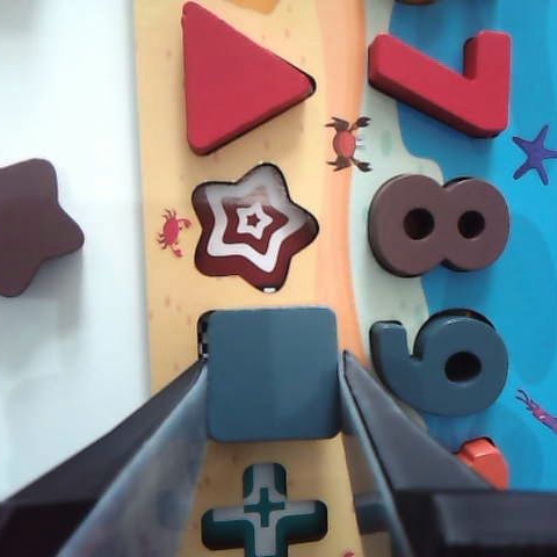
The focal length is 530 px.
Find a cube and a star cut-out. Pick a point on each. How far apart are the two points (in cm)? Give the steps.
Cube: at (273, 373), depth ~ 12.6 cm
Star cut-out: at (255, 224), depth ~ 14.7 cm
Gap in the image plane ~ 3.8 cm
Depth gap = 14.7 - 12.6 = 2.1 cm
Straight-line distance = sqrt(gap in the image plane**2 + depth gap**2) = sqrt(3.8**2 + 2.1**2) = 4.3 cm
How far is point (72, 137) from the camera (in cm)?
13.5
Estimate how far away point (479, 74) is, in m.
0.142
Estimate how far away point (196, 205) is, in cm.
14.4
